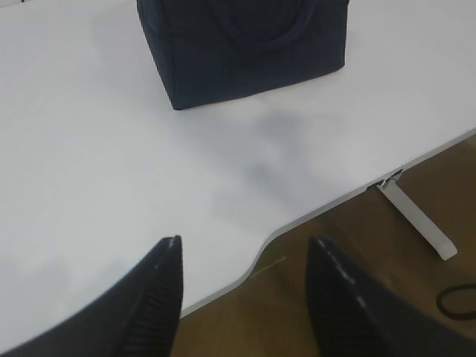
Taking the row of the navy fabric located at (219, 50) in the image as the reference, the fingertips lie below it.
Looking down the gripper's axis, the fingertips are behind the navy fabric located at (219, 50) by 33 cm.
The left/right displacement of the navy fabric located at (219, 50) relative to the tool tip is 3 cm left.
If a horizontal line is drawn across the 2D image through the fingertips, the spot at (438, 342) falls below it.
